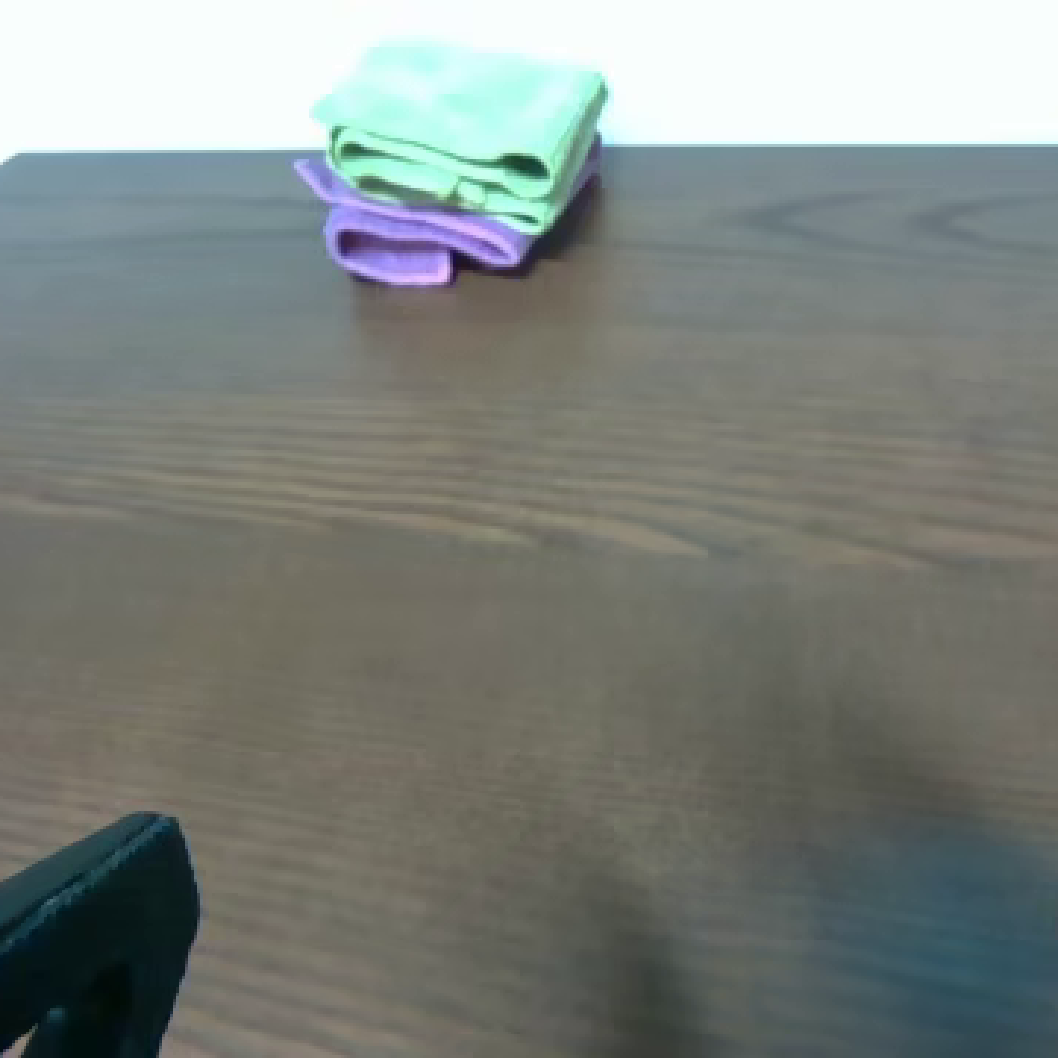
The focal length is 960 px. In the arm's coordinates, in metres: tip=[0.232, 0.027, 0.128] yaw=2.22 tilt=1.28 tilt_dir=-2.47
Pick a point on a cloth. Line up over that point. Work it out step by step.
Cloth: pixel (459, 127)
Spot straight below the gripper: below the image
Gap right in the image ≈ -0.083 m
Gap up in the image ≈ 0.412 m
Image right, in the arm's axes = (cos(yaw), sin(yaw)) = (cos(2.22), sin(2.22)) = (-0.605, 0.797)
Image up, in the arm's axes = (-sin(yaw), cos(yaw)) = (-0.797, -0.605)
Move = gap right × image right + gap up × image up = -0.083 × (-0.605, 0.797) + 0.412 × (-0.797, -0.605) = (-0.278, -0.315) m
Goal = tip + move = (0.232, 0.027) + (-0.278, -0.315) = (-0.046, -0.288) m
Length of the move = √((-0.278)² + (-0.315)²) = 0.420 m
Lined up before moving (within 0.02 m)? 0.420 ≥ 0.02, so no
